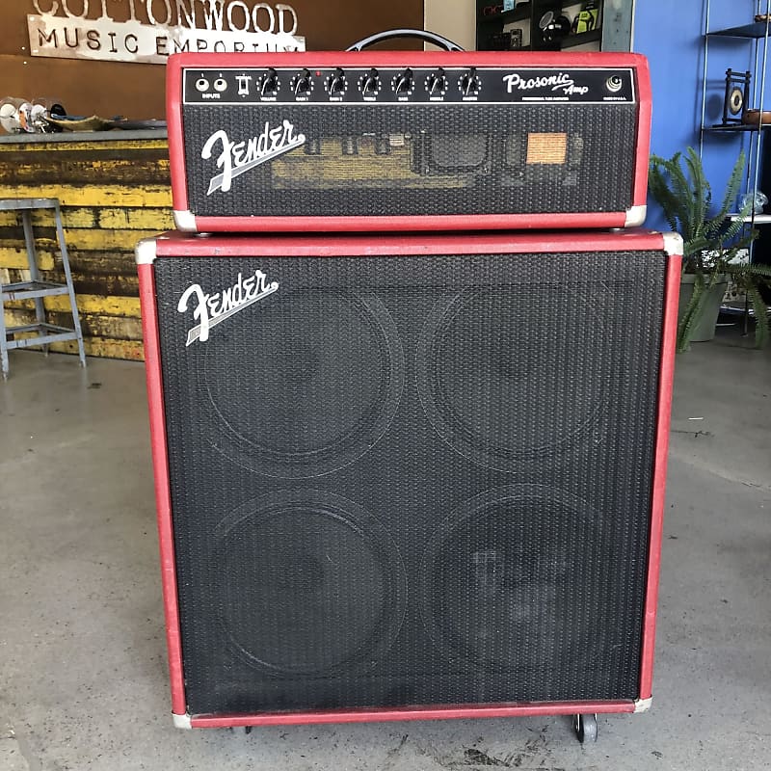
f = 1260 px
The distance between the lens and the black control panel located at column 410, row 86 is 1.76 m.
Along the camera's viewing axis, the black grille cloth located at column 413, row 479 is 1.87 m out.
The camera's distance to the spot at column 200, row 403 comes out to 1.83 m.
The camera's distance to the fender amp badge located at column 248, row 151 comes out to 1.77 m.
